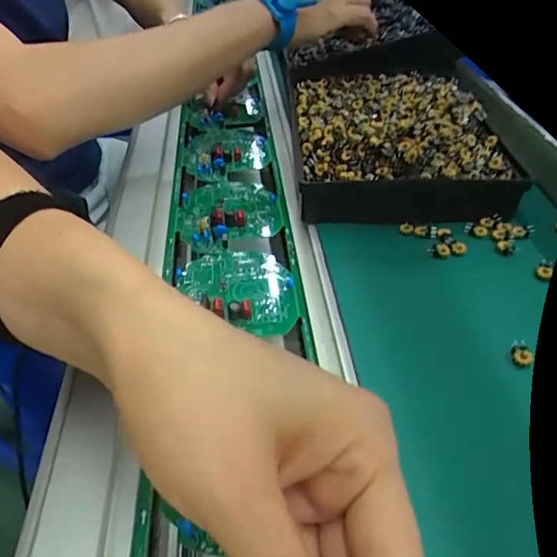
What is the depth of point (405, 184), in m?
0.38
